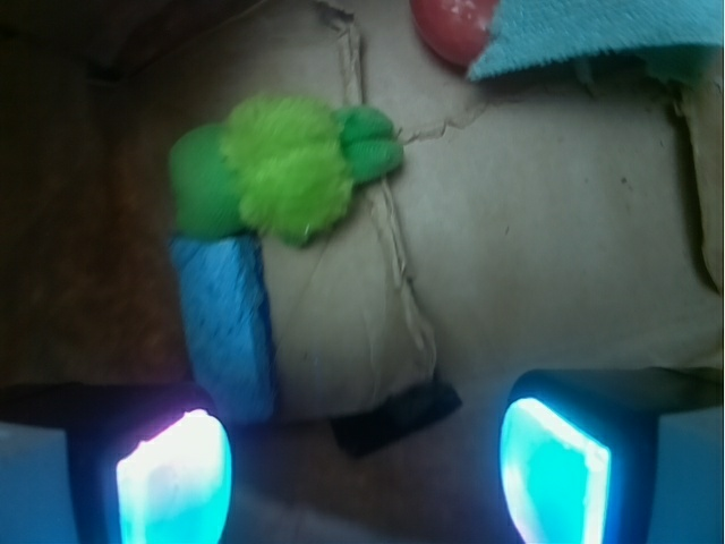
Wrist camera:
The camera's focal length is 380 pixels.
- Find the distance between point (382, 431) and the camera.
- About 15.7 centimetres from the camera.
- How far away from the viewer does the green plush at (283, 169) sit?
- I'd say 11.6 centimetres.
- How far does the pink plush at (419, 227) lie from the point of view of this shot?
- This image doesn't seem to have a pink plush in it.
